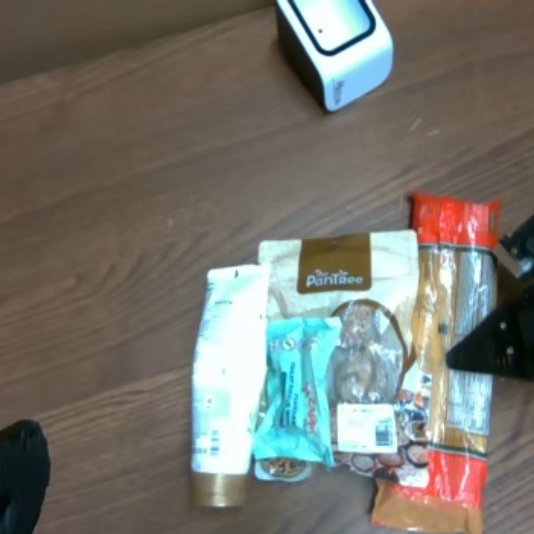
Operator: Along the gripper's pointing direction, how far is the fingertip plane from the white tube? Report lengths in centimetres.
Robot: 29.8 centimetres
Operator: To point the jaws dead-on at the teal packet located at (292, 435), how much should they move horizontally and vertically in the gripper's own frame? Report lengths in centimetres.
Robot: 0.6 centimetres to the left; 23.6 centimetres down
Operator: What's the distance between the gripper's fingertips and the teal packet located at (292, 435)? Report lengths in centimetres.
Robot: 34.2 centimetres
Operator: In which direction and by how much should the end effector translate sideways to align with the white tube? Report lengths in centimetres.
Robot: 6.4 centimetres to the left
